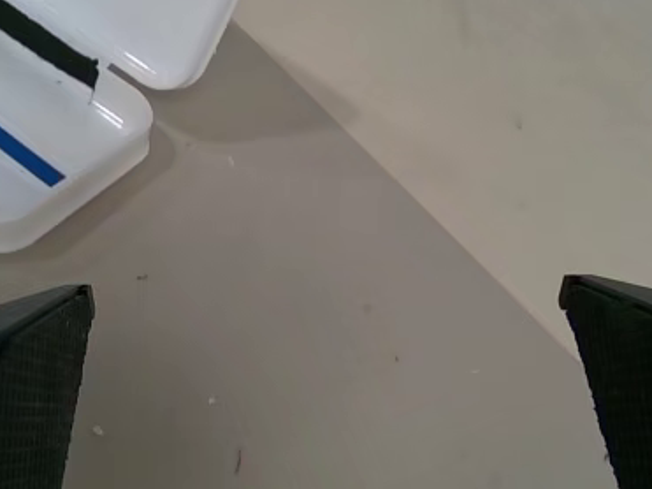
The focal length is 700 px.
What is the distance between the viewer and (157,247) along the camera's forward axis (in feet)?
0.76

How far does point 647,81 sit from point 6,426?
0.46 meters

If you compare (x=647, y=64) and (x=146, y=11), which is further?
(x=647, y=64)

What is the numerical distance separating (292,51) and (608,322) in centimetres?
27.3

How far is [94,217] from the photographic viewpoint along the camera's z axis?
23.0 centimetres

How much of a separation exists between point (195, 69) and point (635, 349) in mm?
193

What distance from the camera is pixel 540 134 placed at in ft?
1.18

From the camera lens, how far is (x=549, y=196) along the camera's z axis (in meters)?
0.33

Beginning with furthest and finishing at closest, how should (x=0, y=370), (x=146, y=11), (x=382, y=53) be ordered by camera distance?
1. (x=382, y=53)
2. (x=146, y=11)
3. (x=0, y=370)

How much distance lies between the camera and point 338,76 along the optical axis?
1.108 ft

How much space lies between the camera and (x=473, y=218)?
0.973ft

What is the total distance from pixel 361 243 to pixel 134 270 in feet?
0.29

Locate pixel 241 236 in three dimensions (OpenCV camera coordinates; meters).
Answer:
(-0.030, -0.003, 0.247)

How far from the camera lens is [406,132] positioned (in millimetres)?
325

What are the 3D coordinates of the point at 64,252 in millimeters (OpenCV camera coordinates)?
(-84, 3, 217)

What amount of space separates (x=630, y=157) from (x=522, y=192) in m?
0.09

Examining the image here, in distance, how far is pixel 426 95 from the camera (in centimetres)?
35.2

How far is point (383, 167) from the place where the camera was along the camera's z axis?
0.986ft

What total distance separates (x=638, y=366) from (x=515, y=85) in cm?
32.6

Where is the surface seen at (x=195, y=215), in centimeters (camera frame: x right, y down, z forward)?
(-4.7, -1.0, 24.6)

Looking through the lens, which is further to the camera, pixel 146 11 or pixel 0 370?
pixel 146 11

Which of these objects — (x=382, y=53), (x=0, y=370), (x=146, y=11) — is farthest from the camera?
(x=382, y=53)
